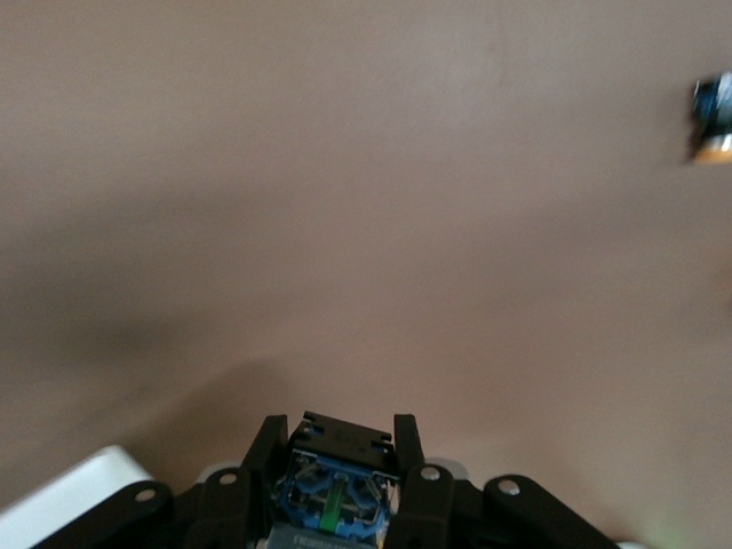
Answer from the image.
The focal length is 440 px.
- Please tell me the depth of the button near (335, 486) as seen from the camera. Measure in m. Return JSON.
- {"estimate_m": 0.133}
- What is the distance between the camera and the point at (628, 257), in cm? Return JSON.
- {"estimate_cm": 48.4}
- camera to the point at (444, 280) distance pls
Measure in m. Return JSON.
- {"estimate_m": 0.464}
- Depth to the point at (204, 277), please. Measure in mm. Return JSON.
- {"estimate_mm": 431}
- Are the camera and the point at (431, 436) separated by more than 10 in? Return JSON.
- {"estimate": true}
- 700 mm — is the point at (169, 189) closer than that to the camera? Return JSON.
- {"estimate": true}
